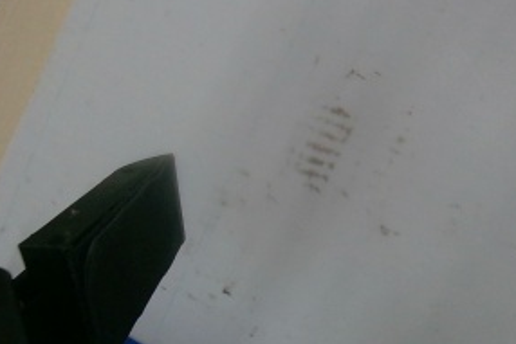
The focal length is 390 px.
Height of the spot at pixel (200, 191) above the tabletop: 0.000 m.
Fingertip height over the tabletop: 0.210 m.
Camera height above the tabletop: 0.324 m.
